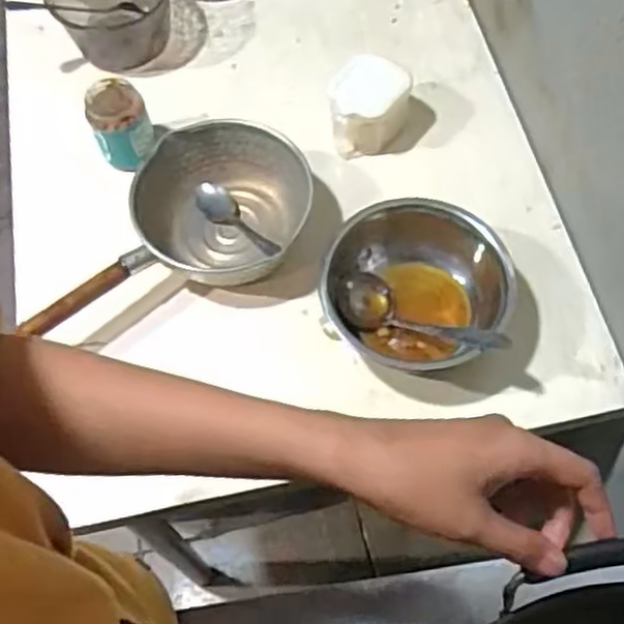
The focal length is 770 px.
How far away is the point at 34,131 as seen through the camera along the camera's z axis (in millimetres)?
1048

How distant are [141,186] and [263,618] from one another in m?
0.473

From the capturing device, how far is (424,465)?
0.377 metres

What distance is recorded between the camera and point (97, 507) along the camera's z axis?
27.66 inches

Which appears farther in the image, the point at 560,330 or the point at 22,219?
the point at 22,219

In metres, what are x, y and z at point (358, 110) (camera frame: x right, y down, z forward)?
(0.052, -0.224, 0.847)

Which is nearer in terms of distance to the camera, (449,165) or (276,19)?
(449,165)

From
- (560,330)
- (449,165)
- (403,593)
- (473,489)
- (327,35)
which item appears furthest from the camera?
(327,35)

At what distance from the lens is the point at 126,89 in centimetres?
84.2

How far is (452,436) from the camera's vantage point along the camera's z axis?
0.387 meters

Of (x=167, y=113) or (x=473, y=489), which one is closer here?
(x=473, y=489)

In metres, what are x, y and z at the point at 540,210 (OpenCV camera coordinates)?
(0.254, -0.113, 0.844)

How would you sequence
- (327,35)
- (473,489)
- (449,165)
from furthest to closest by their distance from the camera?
(327,35) > (449,165) > (473,489)

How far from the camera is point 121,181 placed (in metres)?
1.031

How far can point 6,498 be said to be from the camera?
0.349 meters

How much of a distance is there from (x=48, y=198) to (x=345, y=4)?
0.485 metres

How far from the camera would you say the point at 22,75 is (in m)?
1.021

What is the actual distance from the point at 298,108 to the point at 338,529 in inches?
31.95

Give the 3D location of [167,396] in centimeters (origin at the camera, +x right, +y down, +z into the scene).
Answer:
(-7.6, 4.5, 40.6)

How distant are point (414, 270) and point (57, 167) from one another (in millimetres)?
543

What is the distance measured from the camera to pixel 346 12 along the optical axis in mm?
1021

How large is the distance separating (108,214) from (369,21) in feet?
1.423

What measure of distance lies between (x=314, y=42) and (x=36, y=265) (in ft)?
1.614
